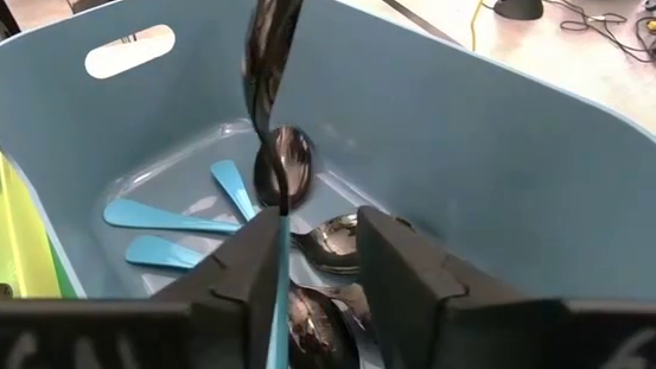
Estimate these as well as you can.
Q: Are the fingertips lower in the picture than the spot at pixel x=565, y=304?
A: No.
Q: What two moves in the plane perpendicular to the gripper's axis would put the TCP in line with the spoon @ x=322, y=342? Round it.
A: The gripper should go 1 cm to the right and 10 cm down.
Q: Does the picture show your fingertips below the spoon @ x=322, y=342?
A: No.
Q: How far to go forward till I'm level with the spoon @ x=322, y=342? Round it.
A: I'd say 6 cm.
